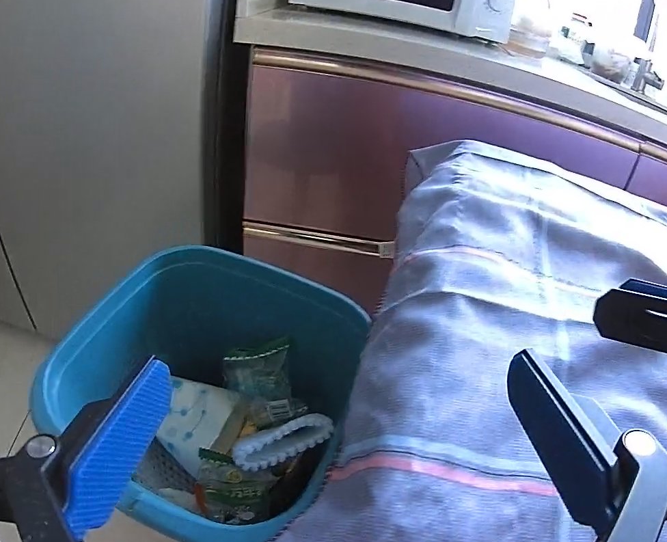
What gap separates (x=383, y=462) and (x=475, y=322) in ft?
0.323

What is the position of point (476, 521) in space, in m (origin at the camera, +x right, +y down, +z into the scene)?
(0.055, 0.100, 0.137)

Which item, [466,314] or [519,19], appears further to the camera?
[519,19]

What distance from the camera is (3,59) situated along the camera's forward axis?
47.3 cm

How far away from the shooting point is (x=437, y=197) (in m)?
0.340

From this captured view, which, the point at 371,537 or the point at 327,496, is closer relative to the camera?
the point at 371,537

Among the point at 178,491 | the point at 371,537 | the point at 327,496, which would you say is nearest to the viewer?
the point at 371,537

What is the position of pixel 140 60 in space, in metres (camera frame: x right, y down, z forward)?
(-0.274, -0.290, 0.492)

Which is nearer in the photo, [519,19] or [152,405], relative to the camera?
[152,405]

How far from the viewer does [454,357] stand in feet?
0.666

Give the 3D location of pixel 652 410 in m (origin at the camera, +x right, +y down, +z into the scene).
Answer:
(0.185, 0.086, 0.184)

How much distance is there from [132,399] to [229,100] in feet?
2.053

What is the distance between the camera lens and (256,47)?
1.872 feet

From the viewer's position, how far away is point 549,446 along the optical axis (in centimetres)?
8.4

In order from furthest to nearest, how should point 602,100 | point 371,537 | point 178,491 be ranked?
point 602,100 > point 178,491 > point 371,537

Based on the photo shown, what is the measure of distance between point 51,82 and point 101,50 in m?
0.117

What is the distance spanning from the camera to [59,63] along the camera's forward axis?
0.488m

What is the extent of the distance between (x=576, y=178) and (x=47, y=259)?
3.102 ft

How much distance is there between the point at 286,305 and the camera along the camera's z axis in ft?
1.043

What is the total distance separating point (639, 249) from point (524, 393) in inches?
11.60

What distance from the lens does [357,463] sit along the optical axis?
0.552 feet

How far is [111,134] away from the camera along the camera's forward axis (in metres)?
0.564

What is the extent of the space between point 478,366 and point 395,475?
7.4 cm
